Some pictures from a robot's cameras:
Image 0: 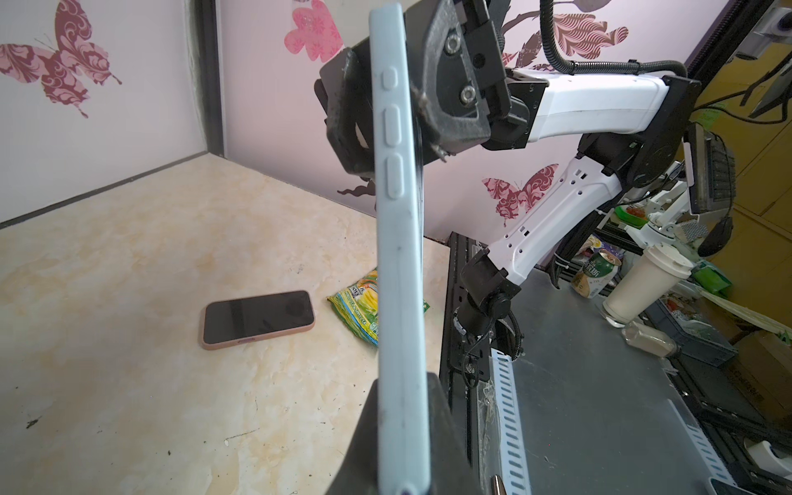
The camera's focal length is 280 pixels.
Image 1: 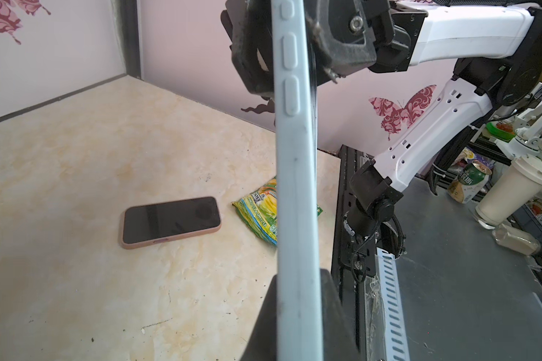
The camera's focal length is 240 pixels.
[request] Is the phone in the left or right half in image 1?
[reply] left
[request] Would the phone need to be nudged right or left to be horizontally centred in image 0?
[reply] right
